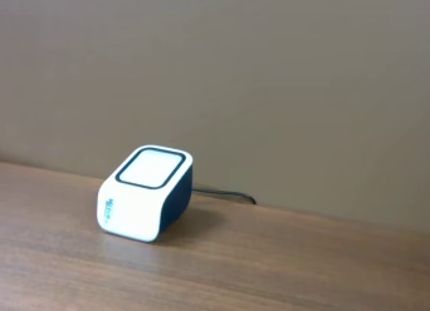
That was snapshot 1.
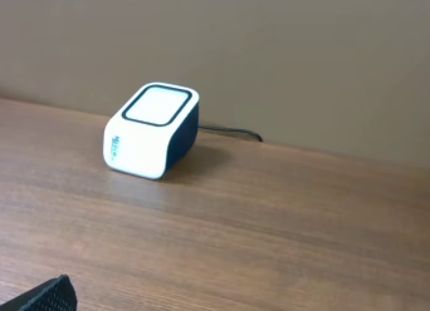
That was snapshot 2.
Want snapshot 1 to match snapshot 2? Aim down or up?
Down.
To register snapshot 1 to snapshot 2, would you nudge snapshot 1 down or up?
Up.
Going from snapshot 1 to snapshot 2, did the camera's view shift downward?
Yes.
